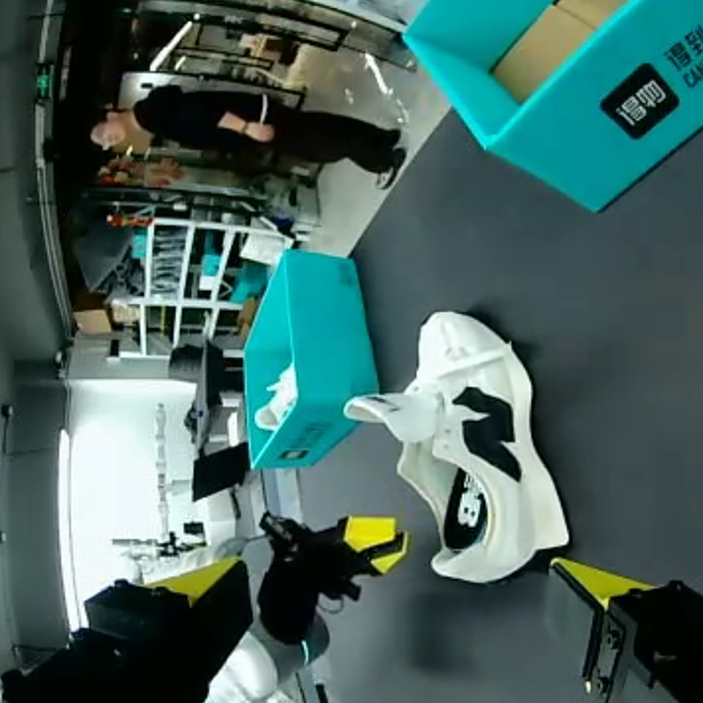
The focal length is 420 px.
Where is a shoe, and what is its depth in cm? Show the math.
Location: (459, 421)
Opposite edges: (407, 481), (531, 411)
Span in pixels = √((531 - 407)² + (481 - 411)²) = 142 px
Actual span ≈ 13.8 cm
Depth = focal length · actual span / span in pixels = 420 · 13.8 / 142 = 40.8 cm
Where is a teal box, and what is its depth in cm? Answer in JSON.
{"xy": [311, 322], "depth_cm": 64.0}
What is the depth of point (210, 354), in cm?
356.6
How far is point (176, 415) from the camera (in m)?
4.47
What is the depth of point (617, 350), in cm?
31.5
